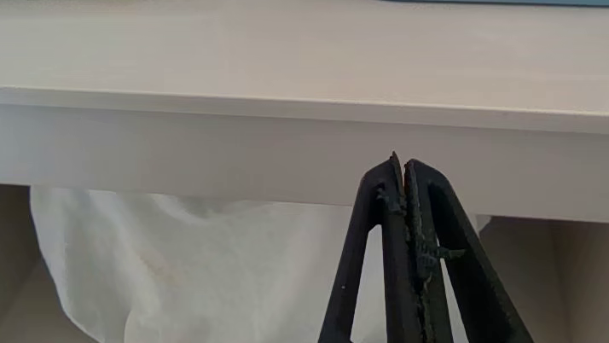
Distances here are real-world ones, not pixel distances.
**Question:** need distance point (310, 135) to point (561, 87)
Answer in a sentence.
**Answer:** Between point (310, 135) and point (561, 87), the distance is 15.8 cm.

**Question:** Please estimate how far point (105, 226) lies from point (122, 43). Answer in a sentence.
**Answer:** The distance of point (105, 226) from point (122, 43) is about 30.1 cm.

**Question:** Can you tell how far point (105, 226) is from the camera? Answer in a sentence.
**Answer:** The distance between the lens and point (105, 226) is 64.1 cm.

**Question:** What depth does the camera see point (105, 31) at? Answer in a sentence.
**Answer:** Along the camera's viewing axis, point (105, 31) is 41.0 cm out.

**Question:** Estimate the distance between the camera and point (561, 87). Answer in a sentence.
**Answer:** The camera is separated from point (561, 87) by 33.2 cm.

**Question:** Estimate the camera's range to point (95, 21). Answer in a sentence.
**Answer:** From the lens, point (95, 21) is about 42.0 cm away.

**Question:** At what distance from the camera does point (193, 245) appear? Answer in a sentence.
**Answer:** From the lens, point (193, 245) is about 63.2 cm away.

